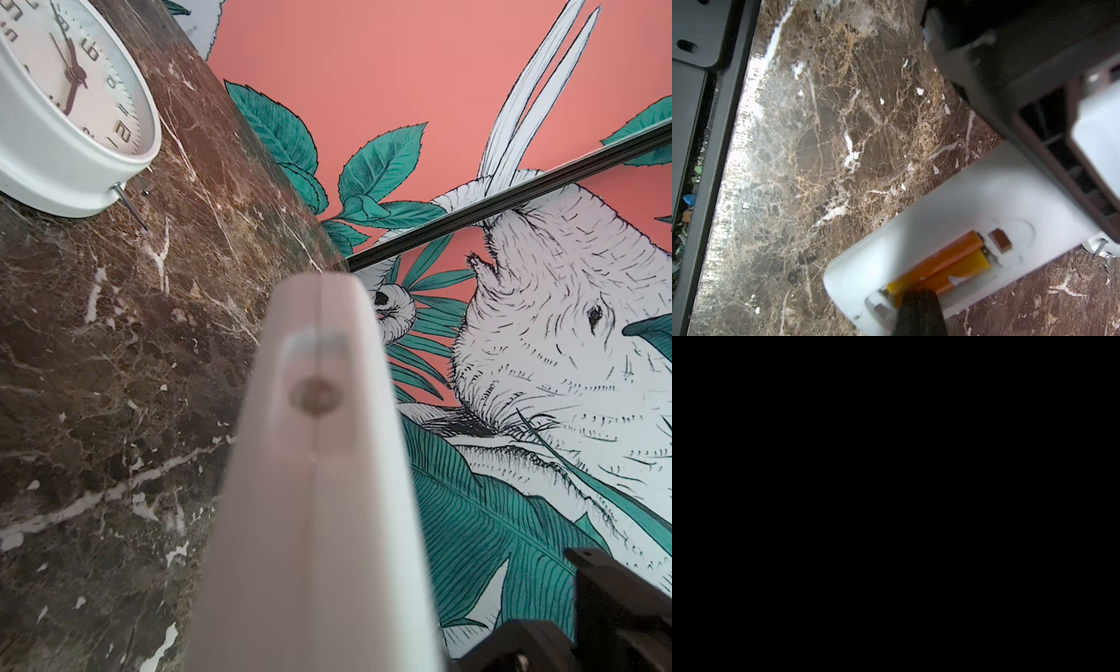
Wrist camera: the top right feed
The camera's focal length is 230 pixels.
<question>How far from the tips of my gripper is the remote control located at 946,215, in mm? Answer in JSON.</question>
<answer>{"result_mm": 39}</answer>
